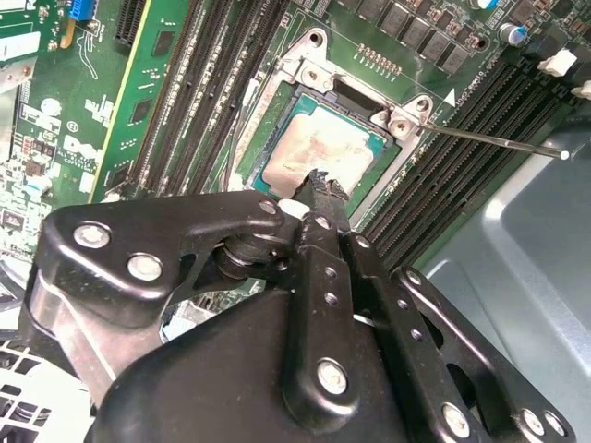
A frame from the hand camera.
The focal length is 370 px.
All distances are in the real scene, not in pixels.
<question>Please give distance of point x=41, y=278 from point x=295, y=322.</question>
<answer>approx. 4.8cm</answer>
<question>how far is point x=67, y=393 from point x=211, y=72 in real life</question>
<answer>approx. 22.2cm</answer>
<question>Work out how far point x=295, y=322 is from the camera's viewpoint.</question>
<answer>approx. 7.2cm</answer>
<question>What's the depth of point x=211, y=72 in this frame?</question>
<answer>approx. 15.7cm</answer>
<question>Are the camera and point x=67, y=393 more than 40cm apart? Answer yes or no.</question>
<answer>no</answer>
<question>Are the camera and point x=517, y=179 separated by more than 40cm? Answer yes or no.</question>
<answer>no</answer>
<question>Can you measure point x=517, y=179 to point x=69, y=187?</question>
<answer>approx. 23.1cm</answer>
